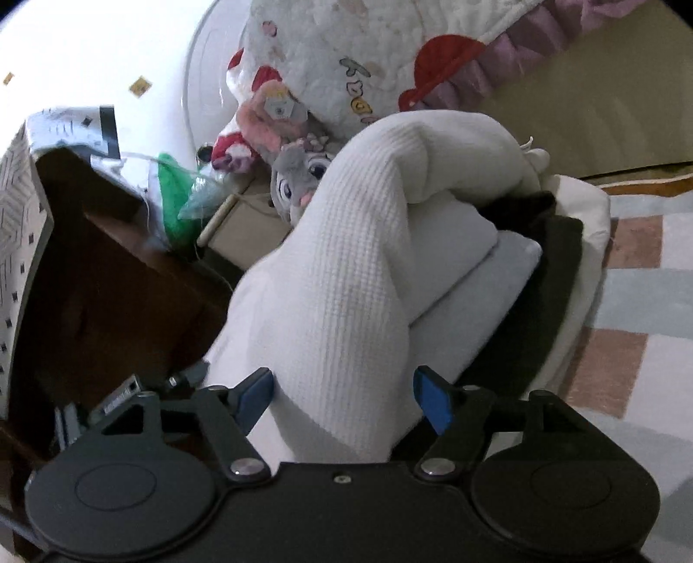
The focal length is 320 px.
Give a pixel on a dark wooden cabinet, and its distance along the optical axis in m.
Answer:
(108,282), 0.455 m

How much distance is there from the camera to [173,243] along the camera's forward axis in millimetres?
670

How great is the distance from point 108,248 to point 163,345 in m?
0.20

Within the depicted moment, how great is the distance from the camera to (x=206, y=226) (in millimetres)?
700

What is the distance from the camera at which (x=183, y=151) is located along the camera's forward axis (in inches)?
33.86

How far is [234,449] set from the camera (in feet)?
0.21

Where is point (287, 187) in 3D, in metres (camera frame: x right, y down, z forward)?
(-0.112, -0.239, 0.599)

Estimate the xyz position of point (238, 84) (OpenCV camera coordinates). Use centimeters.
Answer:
(-27.2, -57.7, 65.0)

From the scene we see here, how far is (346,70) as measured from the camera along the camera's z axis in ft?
1.19

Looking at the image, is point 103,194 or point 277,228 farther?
point 277,228

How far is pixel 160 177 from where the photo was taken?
642 millimetres

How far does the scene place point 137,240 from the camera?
21.62 inches

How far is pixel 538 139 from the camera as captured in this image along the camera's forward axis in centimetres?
28.2

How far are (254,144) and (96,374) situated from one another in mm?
557

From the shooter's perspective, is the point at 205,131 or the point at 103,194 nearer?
the point at 103,194

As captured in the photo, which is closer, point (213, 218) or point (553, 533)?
point (553, 533)

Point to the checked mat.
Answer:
(640, 282)

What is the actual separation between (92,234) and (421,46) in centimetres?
57.2

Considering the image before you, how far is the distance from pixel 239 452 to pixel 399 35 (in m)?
0.40

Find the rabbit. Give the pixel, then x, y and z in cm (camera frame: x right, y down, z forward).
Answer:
(299, 173), at (-8.6, -26.4, 58.4)

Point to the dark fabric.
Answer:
(550, 269)
